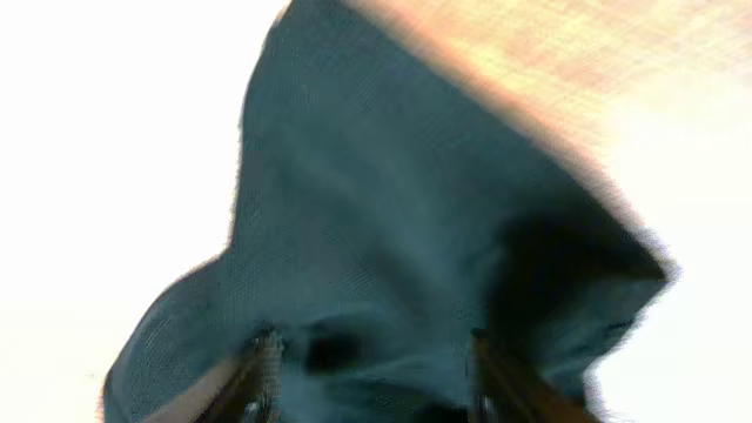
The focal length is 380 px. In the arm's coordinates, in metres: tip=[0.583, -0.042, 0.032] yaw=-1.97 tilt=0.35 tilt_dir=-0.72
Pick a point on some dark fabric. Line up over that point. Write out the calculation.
Dark fabric: at (418, 233)
Where the gripper would land: (359, 289)
Offset right in the image ≈ 0.021 m
Offset up in the image ≈ 0.022 m
Image right, in the arm's axes = (cos(yaw), sin(yaw)) = (cos(-1.97), sin(-1.97)) = (-0.389, -0.921)
Image up, in the arm's axes = (-sin(yaw), cos(yaw)) = (0.921, -0.389)
Move = offset right × image right + offset up × image up = 0.021 × (-0.389, -0.921) + 0.022 × (0.921, -0.389) = (0.012, -0.028) m
Target = tip + move = (0.583, -0.042) + (0.012, -0.028) = (0.595, -0.070) m
Distance to move = √(0.012² + (-0.028)²) = 0.030 m
Already lined up (within 0.02 m)? 0.030 ≥ 0.02, so no
